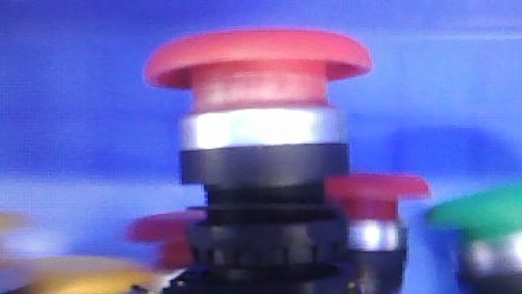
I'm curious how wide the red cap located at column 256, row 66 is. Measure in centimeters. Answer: around 1.1 centimeters
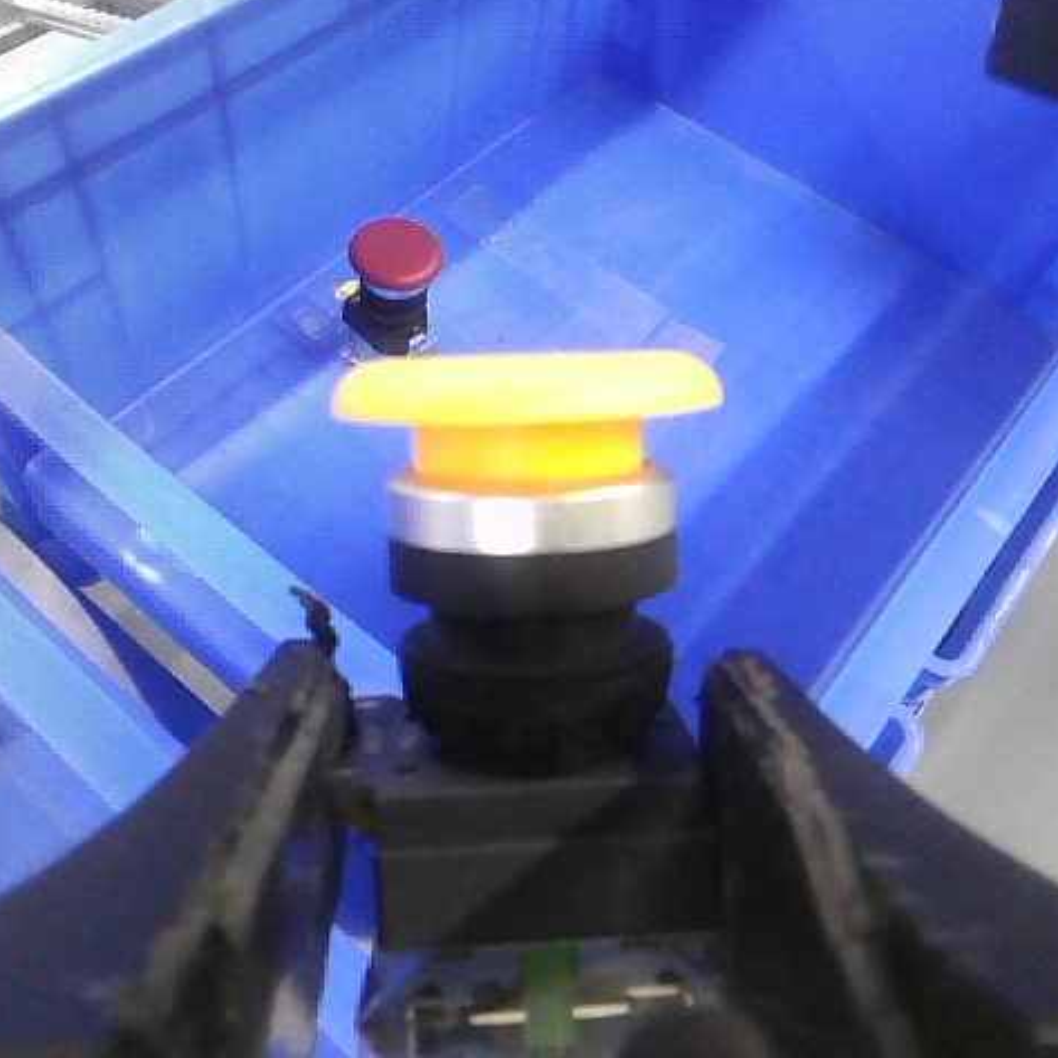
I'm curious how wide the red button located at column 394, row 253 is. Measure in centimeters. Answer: around 3.8 centimeters
